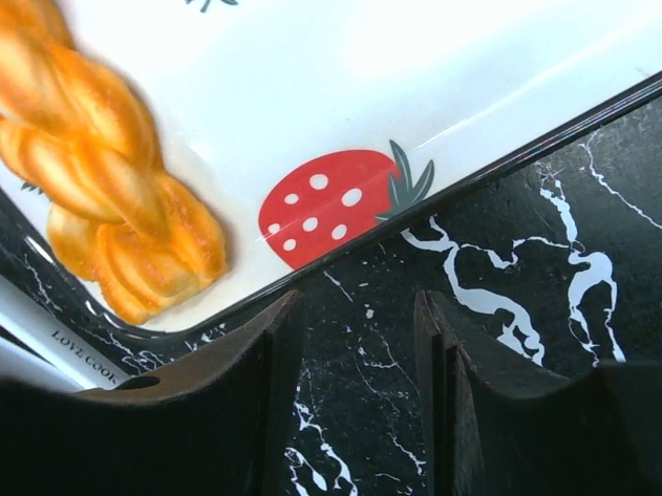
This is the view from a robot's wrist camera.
1. To move the long braided orange loaf closer to the middle of the picture, which way would it have to go, left or right?
Right
2. Looking at a transparency of this image from its reverse side, is the long braided orange loaf to the left or right?
Right
